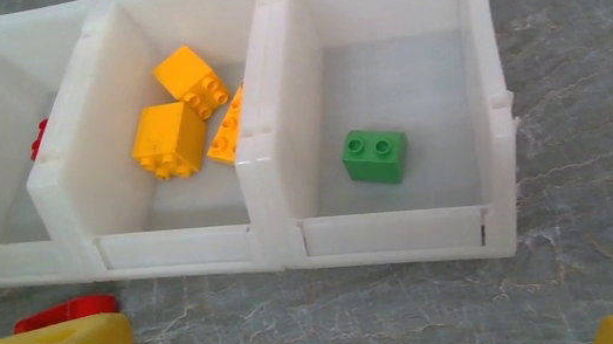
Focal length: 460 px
[request] After a quarter turn clockwise of the image, which of the orange-yellow lego seen at 169,140 or the orange-yellow brick seen at 185,75 lies closer to the left edge?
[reply] the orange-yellow lego
[request] If I poke the left side of the studs-up green brick seen at 372,152, as seen in the image, does it move closer to the orange-yellow lego seen at 169,140?
[reply] no
[request] Which gripper side, right or left, should face away from the orange-yellow brick seen at 185,75 for a sideways push, as the camera sees it?
[reply] right
[request] Viewing this image upside down (turned, not mirrored), which side of the orange-yellow brick seen at 185,75 is the studs-up green brick seen at 372,152 on, left or right?
[reply] left
